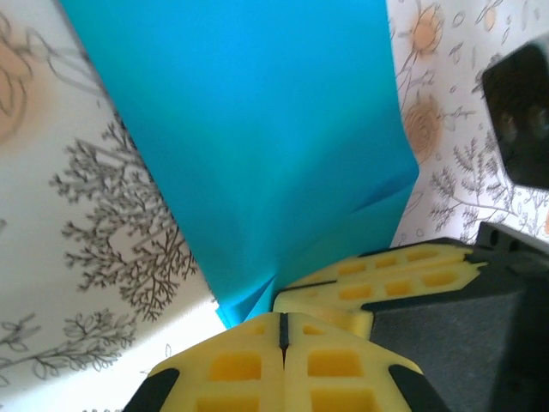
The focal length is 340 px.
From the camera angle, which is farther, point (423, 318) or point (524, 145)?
point (524, 145)

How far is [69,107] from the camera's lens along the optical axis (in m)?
0.070

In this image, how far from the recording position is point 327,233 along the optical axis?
0.121 m

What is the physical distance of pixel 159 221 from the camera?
0.087 meters

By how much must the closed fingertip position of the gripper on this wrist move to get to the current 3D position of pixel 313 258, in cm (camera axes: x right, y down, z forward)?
(1.1, -1.5, 2.8)

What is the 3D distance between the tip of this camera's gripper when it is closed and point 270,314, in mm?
9

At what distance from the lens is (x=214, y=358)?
2.70 inches

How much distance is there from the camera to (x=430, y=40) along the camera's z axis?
0.130 meters

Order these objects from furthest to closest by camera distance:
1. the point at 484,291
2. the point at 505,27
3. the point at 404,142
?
the point at 505,27 → the point at 404,142 → the point at 484,291

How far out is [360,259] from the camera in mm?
125

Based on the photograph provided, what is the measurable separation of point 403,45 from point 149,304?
0.403 feet

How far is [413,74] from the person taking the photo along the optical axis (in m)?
0.129

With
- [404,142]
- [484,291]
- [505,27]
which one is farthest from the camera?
[505,27]

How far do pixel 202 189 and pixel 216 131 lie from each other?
0.016m

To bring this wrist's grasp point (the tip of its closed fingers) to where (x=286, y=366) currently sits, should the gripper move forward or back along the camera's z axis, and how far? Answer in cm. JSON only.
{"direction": "back", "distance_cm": 3.0}

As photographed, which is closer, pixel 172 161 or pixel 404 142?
pixel 172 161

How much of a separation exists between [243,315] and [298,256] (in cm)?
2.7

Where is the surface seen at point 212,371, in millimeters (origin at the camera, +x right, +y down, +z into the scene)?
(-13, 33, 66)

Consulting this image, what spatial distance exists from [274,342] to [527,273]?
6.6 cm

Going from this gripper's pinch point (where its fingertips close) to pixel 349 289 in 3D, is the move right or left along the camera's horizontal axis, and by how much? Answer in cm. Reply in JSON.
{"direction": "right", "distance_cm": 2.0}

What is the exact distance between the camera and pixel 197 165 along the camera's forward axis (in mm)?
87

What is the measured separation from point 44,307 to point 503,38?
0.213 m

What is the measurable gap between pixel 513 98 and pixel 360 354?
9.6cm

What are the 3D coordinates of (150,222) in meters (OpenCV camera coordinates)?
(-0.033, 0.004, 0.086)

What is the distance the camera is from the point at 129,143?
0.078m

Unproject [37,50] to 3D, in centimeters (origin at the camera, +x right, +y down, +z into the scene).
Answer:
(-4.7, -3.1, 6.5)

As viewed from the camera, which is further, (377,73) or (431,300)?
(377,73)
